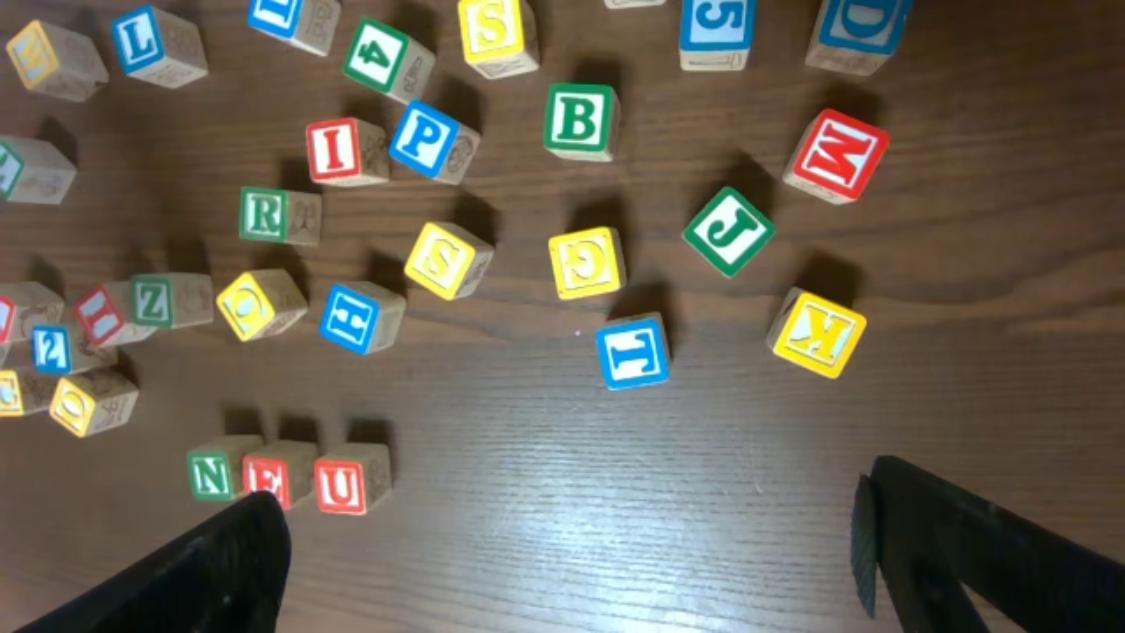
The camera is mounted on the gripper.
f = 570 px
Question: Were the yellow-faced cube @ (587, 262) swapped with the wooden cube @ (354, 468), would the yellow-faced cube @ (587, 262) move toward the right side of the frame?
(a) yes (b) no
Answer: (b) no

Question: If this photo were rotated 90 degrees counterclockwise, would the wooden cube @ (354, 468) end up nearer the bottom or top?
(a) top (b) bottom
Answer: (b) bottom

